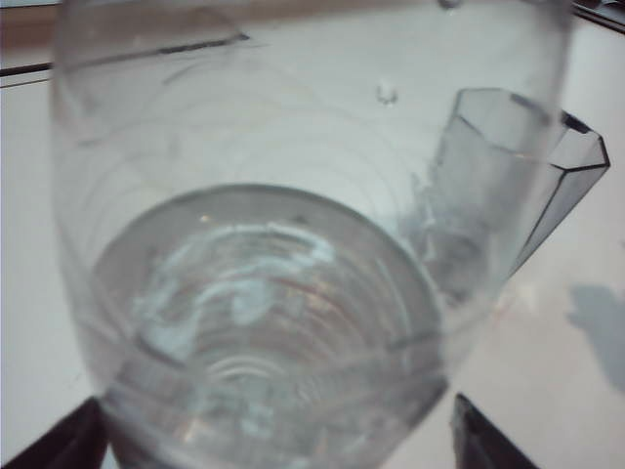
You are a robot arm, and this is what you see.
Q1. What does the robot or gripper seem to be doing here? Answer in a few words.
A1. Grasping a clear cup

Q2. For this photo, is the spot at pixel 414,120 or the spot at 265,294 closer to the camera?
A2. The spot at 265,294

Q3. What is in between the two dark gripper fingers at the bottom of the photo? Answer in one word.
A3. Cup

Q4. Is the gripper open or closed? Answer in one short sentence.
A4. The gripper is open, with its fingers apart.

